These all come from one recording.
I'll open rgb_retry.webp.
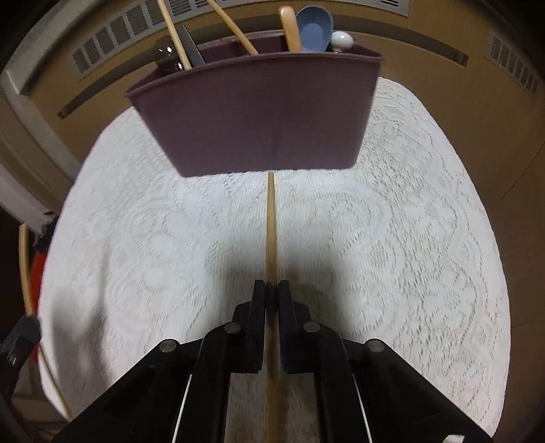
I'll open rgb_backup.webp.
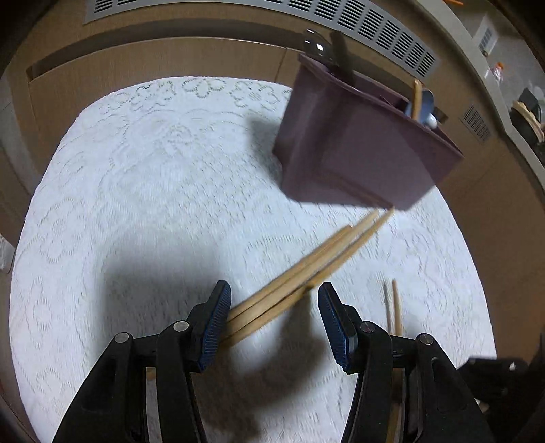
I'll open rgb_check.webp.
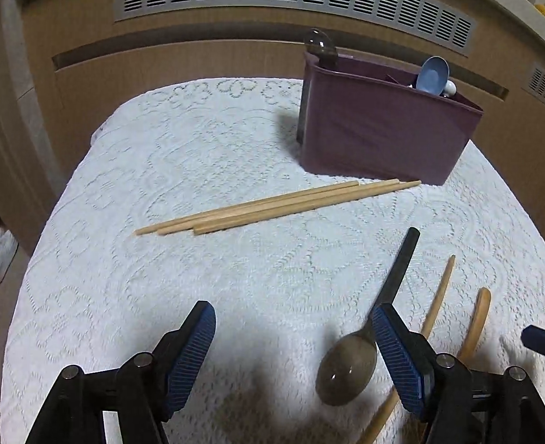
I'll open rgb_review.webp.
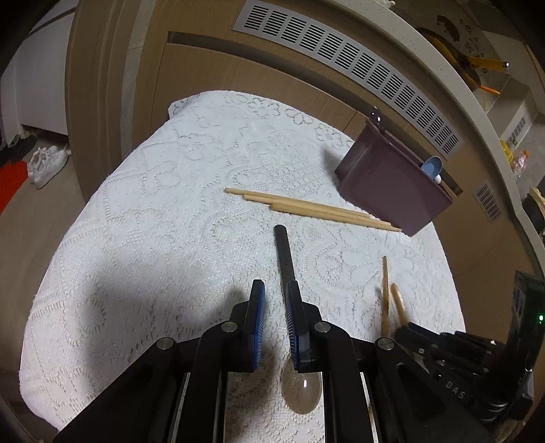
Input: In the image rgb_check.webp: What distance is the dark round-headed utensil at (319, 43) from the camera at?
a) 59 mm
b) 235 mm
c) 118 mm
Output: b
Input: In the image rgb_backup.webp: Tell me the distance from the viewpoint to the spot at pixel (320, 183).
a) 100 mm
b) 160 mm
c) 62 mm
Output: b
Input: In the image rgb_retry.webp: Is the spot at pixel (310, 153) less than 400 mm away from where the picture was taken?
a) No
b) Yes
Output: b
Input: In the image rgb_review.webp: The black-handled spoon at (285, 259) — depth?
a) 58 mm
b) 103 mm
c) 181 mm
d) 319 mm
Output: c
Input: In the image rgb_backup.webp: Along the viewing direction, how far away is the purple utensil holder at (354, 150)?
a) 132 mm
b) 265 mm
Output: a
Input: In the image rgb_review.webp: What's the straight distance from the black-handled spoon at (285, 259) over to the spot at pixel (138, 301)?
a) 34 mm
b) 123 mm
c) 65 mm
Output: b
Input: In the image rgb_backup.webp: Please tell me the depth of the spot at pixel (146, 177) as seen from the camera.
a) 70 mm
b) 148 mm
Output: b
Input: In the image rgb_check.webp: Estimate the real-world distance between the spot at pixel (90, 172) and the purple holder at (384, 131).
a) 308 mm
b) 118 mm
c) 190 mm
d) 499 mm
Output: a
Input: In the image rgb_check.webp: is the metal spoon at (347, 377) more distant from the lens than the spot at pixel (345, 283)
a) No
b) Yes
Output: a
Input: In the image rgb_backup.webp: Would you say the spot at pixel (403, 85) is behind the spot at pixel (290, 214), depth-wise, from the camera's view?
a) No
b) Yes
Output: b
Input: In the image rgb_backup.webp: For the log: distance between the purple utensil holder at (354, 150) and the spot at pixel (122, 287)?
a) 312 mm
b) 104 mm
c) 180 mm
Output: c
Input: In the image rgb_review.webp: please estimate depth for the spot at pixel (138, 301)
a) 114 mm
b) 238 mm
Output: a
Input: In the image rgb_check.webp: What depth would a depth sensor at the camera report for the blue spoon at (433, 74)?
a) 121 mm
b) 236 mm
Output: b
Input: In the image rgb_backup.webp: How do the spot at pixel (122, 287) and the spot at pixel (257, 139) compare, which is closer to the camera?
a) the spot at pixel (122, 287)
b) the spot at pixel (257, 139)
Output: a
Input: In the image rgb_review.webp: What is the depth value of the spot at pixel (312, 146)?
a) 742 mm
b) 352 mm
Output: b
